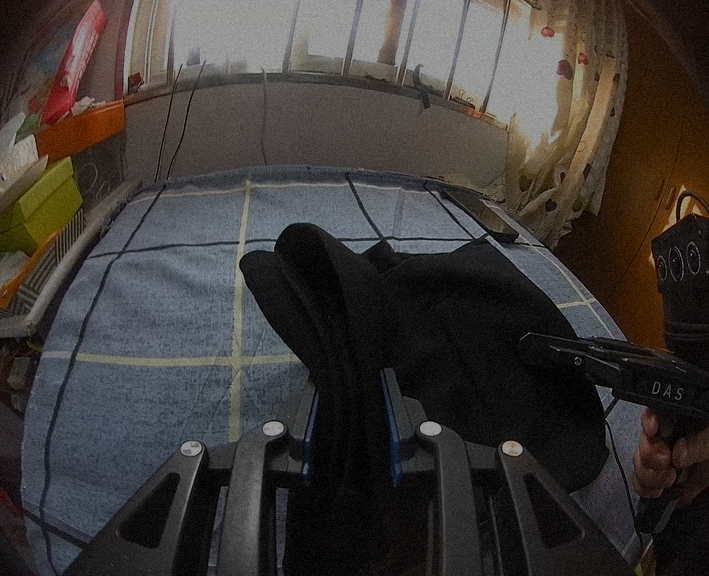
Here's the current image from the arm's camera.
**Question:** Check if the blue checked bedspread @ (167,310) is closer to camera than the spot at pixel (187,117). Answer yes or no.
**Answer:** yes

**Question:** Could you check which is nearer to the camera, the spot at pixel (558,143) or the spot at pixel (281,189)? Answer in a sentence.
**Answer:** The spot at pixel (281,189) is closer to the camera.

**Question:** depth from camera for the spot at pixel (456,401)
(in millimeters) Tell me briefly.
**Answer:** Roughly 131 mm.

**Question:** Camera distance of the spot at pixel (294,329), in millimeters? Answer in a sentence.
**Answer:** It's roughly 113 mm from the lens.

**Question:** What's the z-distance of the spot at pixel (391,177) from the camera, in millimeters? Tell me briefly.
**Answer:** About 479 mm from the camera.

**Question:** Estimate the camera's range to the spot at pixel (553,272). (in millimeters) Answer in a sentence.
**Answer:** I'd estimate 368 mm.

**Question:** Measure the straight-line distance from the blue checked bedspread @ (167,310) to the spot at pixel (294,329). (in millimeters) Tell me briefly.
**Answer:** ~160 mm

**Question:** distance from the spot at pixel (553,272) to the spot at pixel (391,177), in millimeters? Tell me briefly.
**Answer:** Estimated: 334 mm.

